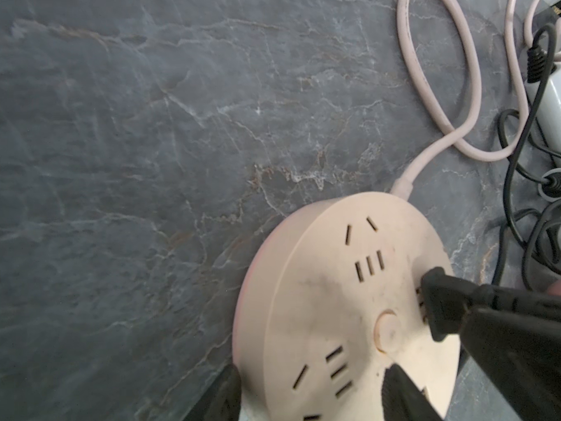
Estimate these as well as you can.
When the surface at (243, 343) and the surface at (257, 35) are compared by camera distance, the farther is the surface at (257, 35).
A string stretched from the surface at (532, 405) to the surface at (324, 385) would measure 6.7 centimeters.
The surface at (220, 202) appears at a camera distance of 11.2 centimeters.
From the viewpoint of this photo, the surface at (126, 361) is 9.3 centimeters away.
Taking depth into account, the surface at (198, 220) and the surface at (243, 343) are 4.4 centimeters apart.
